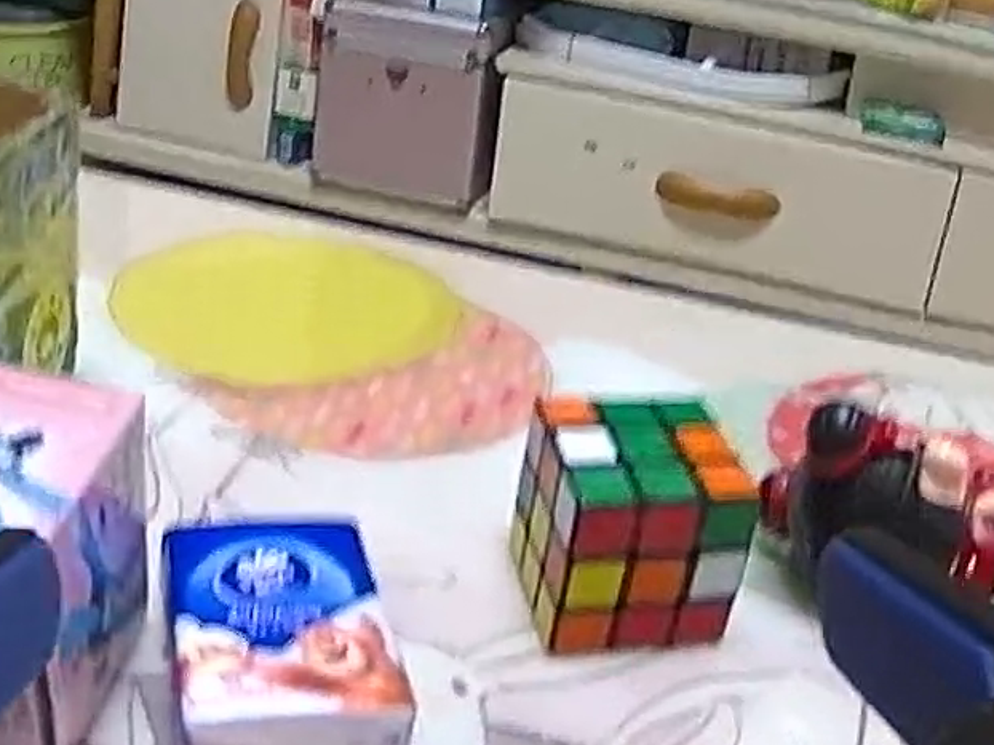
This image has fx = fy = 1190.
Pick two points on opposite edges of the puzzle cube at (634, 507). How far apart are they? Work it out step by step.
Physical size ≈ 6.6 cm
Edges: (631, 648), (637, 400)
Size in pixels = √((637 - 631)² + (648 - 400)²) = 248 px
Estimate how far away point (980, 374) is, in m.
0.462
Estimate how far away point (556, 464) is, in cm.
29.2
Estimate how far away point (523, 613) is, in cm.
30.9
